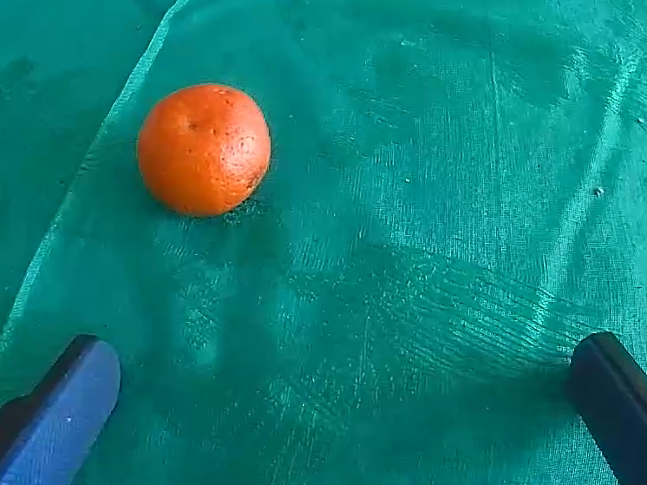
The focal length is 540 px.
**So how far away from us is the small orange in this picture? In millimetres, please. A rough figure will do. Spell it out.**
one hundred eighteen millimetres

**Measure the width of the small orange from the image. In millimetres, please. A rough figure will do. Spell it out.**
thirty-three millimetres

